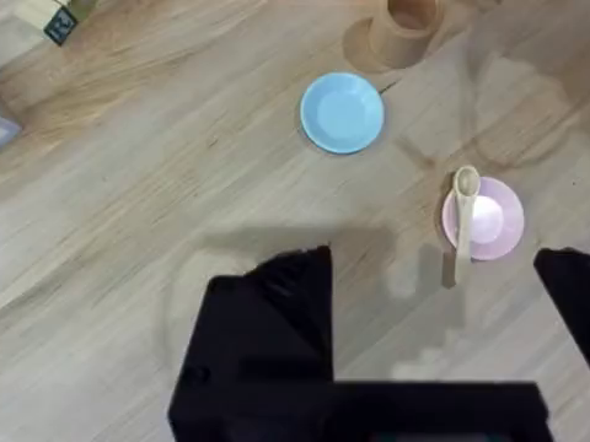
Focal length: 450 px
Q1. what is distance of the spoon-ended utensil to the camera
Answer in cm. Write "absent" for anything that's not in the picture.
A1. 42.1

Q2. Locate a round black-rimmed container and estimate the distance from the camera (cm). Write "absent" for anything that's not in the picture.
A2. absent

Q3. Give a pixel on a pink plate, and its distance along the optical axis in cm. Write "absent" for anything that's not in the picture.
A3. (x=492, y=221), 42.8 cm

Q4. Locate a tan container with one point. Write "absent" for anything that's not in the picture.
A4. (x=402, y=28)

Q5. Is a light-blue plate visible? (yes/no)
A5. Yes.

